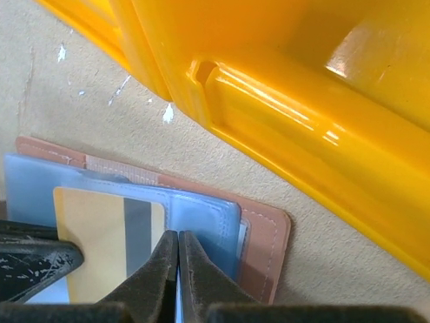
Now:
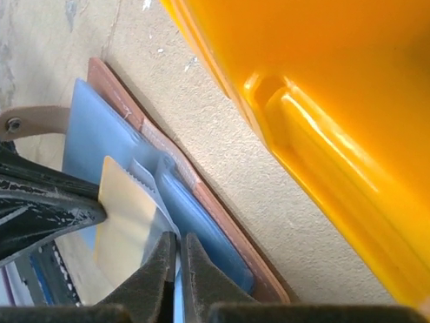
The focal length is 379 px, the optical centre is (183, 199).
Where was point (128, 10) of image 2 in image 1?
[42, 65]
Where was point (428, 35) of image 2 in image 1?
[298, 36]
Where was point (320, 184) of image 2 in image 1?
[255, 141]
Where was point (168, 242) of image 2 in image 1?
on the gripper
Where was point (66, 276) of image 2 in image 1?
out of view
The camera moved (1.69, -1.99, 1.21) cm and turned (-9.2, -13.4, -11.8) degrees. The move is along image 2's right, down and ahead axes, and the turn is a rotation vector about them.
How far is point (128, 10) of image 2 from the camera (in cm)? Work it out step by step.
In image 1: (42, 65)
Lens distortion: small
Without the rotation = (42, 65) rotated by (9.2, 13.4, 11.8) degrees = (166, -17)
Parallax in x = 166 - 128 = 38 px
Pixels from centre = 166 - 183 = -17 px
Depth = (focal length × move right - pixels from centre × move ahead) / parallax = (379 × 1.69 - (-17) × 1.21) / 38 = (640.51 - (-20.57)) / 38 = 661.08 / 38 = 17.4 cm
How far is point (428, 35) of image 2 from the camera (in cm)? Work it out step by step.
In image 1: (298, 36)
Lens distortion: small
Without the rotation = (298, 36) rotated by (9.2, 13.4, 11.8) degrees = (467, -24)
Parallax in y = -24 - 35 = -59 px
Pixels from centre = -24 - 199 = -223 px
Depth = (focal length × move down - pixels from centre × move ahead) / parallax = (379 × (-1.99) - (-223) × 1.21) / (-59) = (-754.21 - (-269.83)) / (-59) = -484.38 / (-59) = 8.2 cm
